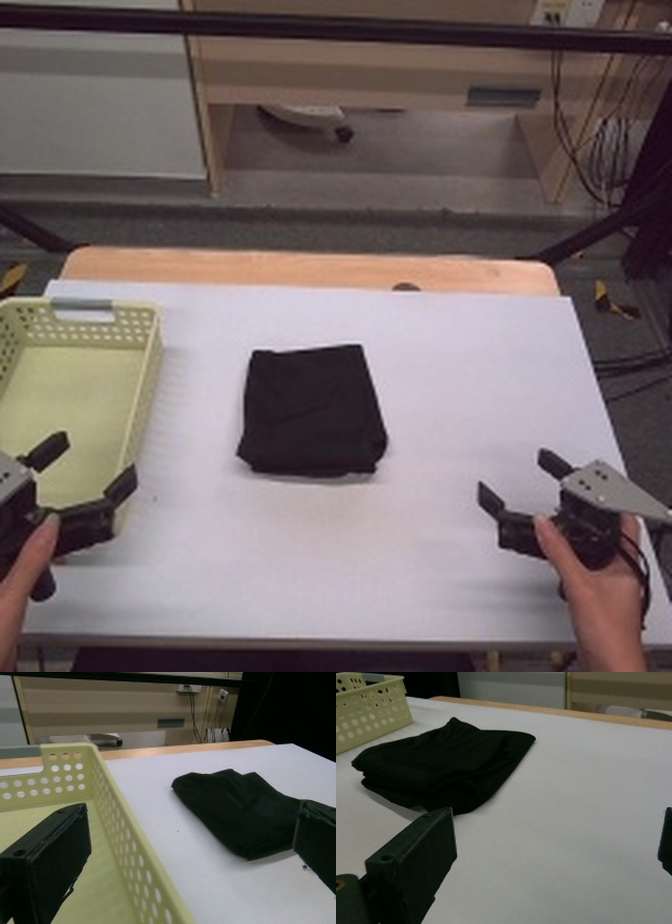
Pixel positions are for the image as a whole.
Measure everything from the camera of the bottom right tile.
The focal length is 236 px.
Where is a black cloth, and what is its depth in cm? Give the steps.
Position in the image: (441, 766)
Opposite edges: (361, 751), (510, 774)
Apparent size = √((510 - 361)² + (774 - 751)²) = 151 px
Actual size ≈ 17.2 cm
Depth = focal length × actual size / apparent size = 236 × 17.2 / 151 = 26.9 cm
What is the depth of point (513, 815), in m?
0.23
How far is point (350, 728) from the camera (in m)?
0.38
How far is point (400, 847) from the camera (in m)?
0.06
